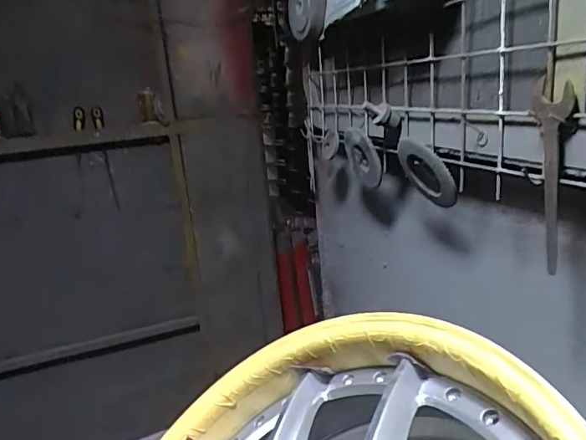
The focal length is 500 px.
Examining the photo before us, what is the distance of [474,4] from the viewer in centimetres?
51.2

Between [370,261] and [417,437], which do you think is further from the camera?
[370,261]

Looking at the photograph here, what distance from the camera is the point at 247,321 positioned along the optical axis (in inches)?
60.90

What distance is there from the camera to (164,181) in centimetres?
139.9

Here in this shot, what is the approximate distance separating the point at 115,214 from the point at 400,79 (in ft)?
3.247

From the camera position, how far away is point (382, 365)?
477mm

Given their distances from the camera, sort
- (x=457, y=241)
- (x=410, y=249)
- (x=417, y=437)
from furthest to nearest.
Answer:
(x=410, y=249)
(x=457, y=241)
(x=417, y=437)

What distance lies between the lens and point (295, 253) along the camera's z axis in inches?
61.68

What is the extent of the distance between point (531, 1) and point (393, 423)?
0.400 m

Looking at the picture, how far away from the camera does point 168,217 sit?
1420 mm

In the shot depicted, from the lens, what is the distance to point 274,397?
540 millimetres

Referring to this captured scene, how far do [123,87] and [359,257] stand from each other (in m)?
0.743

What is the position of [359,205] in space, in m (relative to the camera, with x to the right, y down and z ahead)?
(0.119, -0.026, 0.884)

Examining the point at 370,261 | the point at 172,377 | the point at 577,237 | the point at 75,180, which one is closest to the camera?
the point at 577,237

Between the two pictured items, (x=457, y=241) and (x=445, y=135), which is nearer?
(x=445, y=135)

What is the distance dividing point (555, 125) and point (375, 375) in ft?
0.903

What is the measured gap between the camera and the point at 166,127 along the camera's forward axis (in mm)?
1341

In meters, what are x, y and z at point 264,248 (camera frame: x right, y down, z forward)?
(-0.091, 0.090, 1.593)

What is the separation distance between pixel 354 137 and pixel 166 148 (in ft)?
2.542

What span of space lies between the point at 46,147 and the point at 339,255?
2.638 ft

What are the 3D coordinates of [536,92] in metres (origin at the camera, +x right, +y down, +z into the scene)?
(0.210, -0.110, 0.427)

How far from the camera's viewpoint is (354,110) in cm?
76.3
